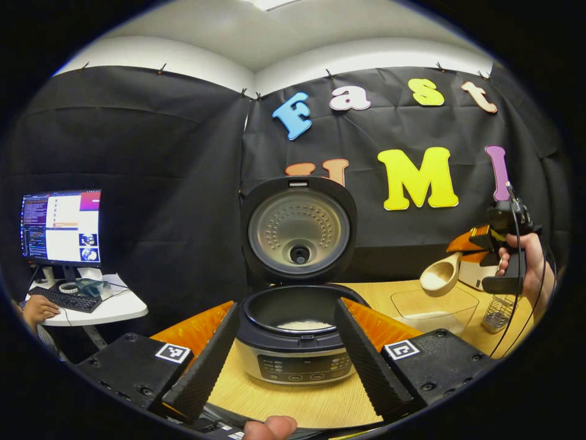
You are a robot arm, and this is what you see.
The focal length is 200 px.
The rice cooker located at x=296, y=360: more than 10 cm from the lens or not? True or false?
true
the depth at pixel x=387, y=154?
68.9 cm
how far is the rice cooker located at x=296, y=360 from pixel x=383, y=267 in real life
65.8 cm
Work out which of pixel x=171, y=307 and pixel x=388, y=351 is closer to the camera.
pixel x=388, y=351
